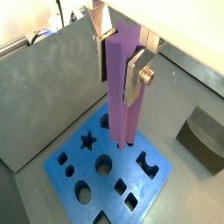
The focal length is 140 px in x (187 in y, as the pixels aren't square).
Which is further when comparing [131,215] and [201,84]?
[201,84]

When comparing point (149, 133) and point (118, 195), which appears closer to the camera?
point (118, 195)

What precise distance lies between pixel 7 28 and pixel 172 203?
2.716 ft

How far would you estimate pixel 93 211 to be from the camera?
0.290 metres

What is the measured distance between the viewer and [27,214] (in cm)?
33.4

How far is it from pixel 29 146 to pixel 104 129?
0.714 feet

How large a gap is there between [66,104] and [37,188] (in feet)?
0.631

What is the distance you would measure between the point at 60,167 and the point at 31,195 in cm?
10.3

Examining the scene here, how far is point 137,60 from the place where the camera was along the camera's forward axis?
0.114 metres

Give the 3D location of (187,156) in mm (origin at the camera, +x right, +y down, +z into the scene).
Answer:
(227, 94, 395)

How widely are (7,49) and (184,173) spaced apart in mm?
794

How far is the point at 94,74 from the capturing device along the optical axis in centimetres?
47.4

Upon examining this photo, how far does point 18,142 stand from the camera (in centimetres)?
37.4

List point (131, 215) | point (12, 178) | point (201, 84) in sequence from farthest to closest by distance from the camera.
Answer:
point (201, 84), point (12, 178), point (131, 215)

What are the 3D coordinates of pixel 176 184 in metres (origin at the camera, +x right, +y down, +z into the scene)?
(0.177, 0.141, 0.360)

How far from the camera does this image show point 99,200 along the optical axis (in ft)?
0.984

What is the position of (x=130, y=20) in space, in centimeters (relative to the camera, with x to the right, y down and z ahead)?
(8.5, -27.4, 53.7)

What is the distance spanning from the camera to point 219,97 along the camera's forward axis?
0.490 m

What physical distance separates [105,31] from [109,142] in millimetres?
259

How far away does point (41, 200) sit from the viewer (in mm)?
346

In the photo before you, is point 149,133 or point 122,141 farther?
point 149,133

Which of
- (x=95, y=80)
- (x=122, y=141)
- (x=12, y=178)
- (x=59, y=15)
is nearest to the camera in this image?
(x=122, y=141)

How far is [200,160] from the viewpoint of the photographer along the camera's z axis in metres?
0.383
